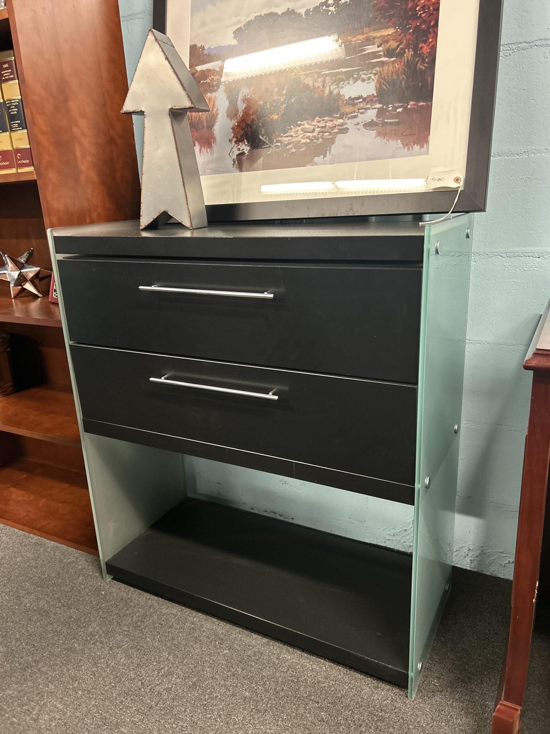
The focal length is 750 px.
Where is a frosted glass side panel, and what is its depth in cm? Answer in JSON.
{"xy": [438, 424], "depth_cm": 153.2}
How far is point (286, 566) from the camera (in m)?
1.903
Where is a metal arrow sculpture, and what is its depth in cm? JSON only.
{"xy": [167, 135], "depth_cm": 163.5}
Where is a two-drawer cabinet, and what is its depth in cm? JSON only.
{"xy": [275, 407], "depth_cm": 150.8}
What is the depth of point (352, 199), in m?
1.681
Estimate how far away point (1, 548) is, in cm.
213.0
